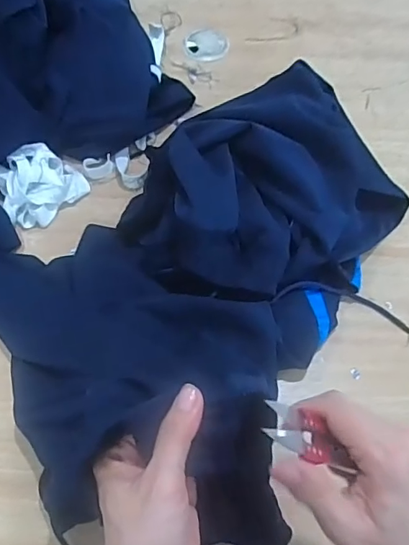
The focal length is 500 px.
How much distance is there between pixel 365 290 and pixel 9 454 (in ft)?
1.351

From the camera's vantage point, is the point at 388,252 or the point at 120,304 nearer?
the point at 120,304

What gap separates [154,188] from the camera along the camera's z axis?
0.556m

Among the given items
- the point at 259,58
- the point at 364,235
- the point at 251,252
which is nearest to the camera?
the point at 251,252

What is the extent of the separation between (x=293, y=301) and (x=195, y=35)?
0.432 meters

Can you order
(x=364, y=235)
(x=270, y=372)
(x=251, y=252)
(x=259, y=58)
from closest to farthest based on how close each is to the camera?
(x=270, y=372)
(x=251, y=252)
(x=364, y=235)
(x=259, y=58)

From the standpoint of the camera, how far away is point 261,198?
1.782 feet

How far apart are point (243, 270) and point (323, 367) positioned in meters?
0.131

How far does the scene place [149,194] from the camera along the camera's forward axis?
0.558 metres

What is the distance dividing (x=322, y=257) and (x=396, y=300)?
0.102 meters

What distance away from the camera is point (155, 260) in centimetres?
52.5

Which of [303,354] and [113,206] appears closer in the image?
[303,354]

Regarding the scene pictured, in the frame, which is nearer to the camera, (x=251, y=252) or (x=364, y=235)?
(x=251, y=252)

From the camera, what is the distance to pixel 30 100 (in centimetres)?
56.2

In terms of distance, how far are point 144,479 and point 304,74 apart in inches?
20.18

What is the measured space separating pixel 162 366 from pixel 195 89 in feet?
1.360

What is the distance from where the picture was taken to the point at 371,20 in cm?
76.1

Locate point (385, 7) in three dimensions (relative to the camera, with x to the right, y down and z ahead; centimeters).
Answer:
(25.6, -37.5, 76.9)

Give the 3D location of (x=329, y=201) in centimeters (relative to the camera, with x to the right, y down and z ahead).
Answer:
(13.3, -7.4, 55.4)

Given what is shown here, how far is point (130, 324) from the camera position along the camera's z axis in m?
0.479

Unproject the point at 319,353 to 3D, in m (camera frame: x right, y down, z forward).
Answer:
(0.119, 0.086, 0.528)

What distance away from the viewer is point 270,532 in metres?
0.372

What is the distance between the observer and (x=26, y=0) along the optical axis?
0.506 metres
